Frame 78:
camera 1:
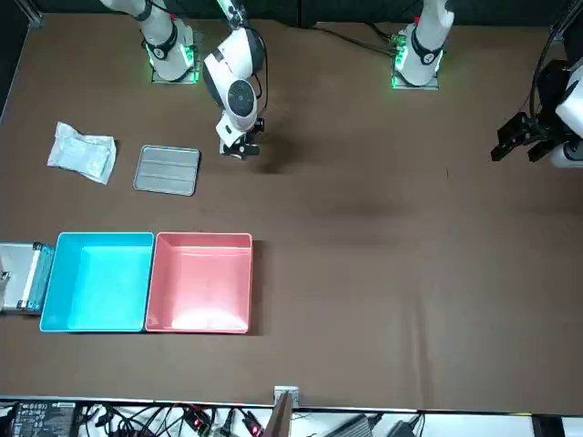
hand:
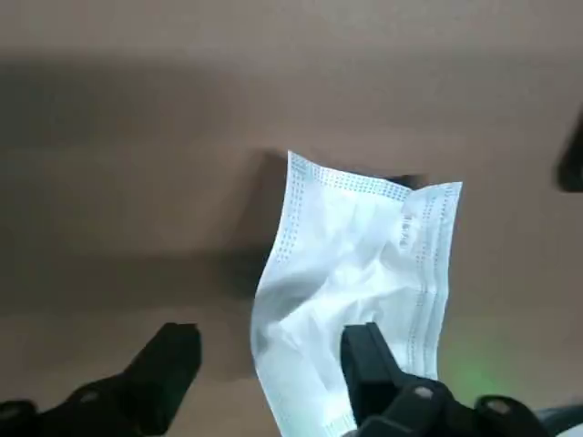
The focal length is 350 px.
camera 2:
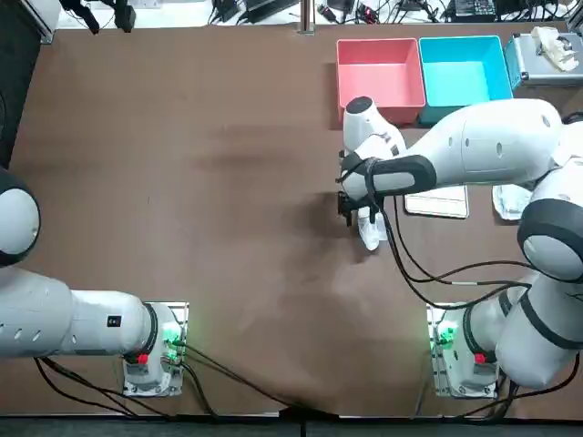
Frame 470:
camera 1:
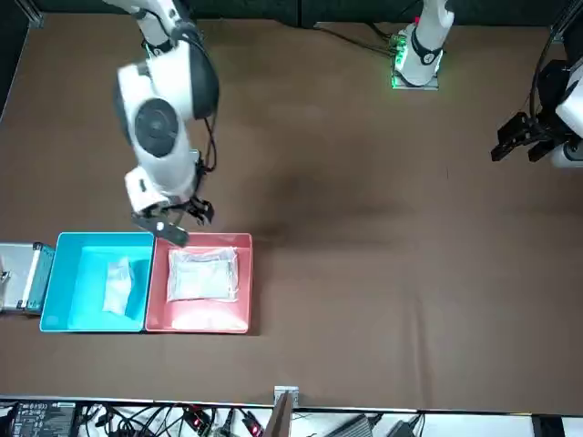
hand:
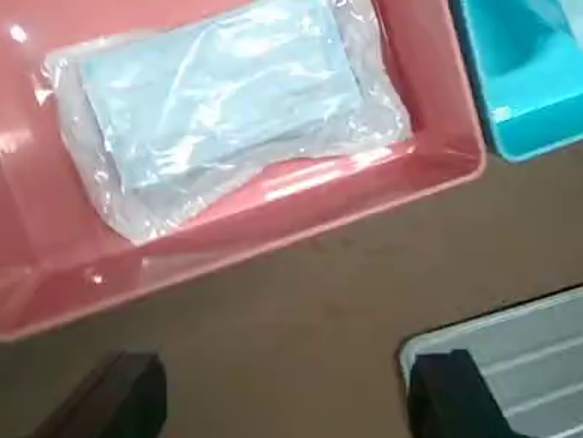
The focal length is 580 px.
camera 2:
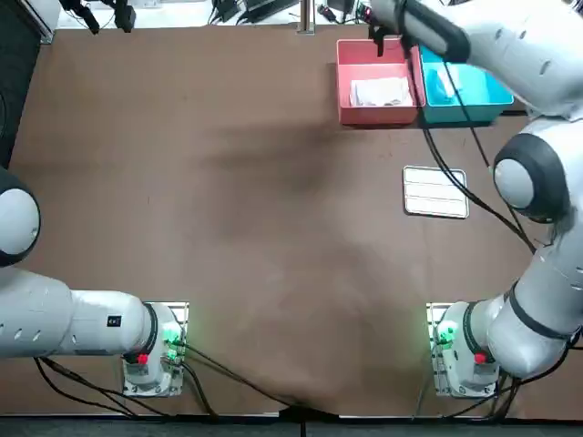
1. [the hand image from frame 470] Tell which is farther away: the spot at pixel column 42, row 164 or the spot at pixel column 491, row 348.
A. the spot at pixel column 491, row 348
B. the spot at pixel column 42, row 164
A.
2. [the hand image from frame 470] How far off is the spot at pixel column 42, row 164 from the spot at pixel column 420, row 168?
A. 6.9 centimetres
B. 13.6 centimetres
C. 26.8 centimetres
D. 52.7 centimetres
C.
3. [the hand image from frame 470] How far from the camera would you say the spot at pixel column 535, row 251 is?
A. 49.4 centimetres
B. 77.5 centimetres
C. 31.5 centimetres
A.
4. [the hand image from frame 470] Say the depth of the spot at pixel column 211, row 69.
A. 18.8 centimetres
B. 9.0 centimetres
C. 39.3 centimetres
C.
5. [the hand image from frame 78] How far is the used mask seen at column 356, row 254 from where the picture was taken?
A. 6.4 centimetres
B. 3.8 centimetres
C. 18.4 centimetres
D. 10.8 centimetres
C.
